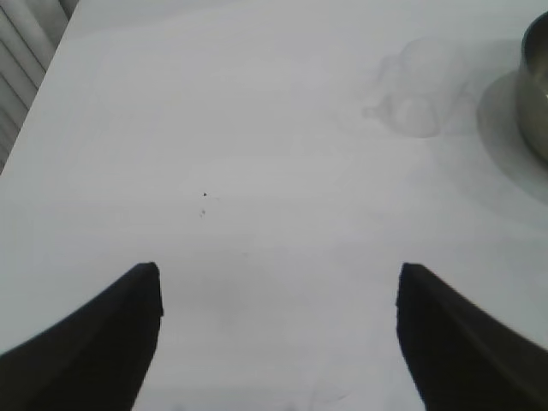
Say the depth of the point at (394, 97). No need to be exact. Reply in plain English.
Depth: 489 mm.
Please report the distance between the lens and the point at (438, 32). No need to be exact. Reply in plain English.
Depth: 554 mm.
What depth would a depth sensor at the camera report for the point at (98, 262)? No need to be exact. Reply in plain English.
I'd estimate 380 mm.
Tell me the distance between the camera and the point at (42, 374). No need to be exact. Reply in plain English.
Around 70 mm.
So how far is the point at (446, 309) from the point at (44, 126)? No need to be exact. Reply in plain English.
~481 mm
